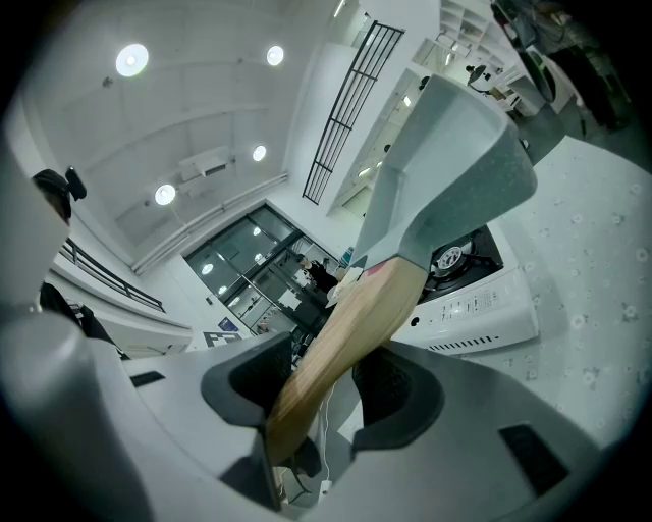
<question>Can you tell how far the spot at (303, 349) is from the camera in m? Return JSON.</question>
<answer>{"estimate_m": 3.57}</answer>
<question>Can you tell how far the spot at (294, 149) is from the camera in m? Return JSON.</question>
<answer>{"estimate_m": 5.18}</answer>
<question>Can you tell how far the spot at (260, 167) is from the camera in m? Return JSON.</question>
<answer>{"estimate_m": 5.28}</answer>
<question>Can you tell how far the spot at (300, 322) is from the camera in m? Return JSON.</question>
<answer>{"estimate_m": 4.19}</answer>
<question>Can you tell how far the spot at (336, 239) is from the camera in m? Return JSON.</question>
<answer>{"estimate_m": 5.81}</answer>
